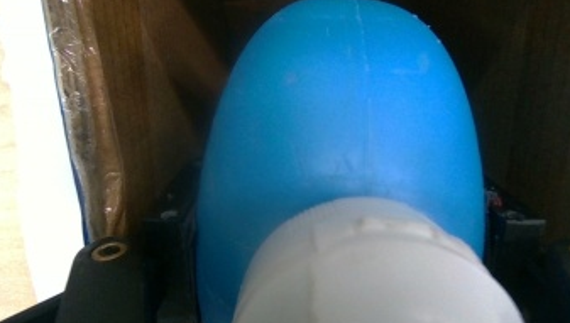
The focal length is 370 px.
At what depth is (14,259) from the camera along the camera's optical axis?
0.265m

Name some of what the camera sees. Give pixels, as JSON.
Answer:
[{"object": "bottle", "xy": [344, 146]}, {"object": "box", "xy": [122, 105]}]

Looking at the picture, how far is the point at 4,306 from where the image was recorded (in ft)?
0.898

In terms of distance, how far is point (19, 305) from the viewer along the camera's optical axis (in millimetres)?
273

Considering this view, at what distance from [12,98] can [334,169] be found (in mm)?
255

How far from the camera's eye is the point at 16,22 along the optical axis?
0.731 feet

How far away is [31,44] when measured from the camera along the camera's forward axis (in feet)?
0.739

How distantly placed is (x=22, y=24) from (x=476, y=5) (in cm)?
24.9

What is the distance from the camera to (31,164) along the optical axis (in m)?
0.242

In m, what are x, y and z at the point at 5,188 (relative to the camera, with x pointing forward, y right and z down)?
(0.254, -0.193, 0.019)

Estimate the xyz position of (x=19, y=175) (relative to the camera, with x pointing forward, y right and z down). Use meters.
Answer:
(0.246, -0.178, 0.009)

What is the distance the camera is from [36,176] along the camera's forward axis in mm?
244

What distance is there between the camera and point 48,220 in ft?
0.820

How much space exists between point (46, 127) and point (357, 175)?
24.2cm
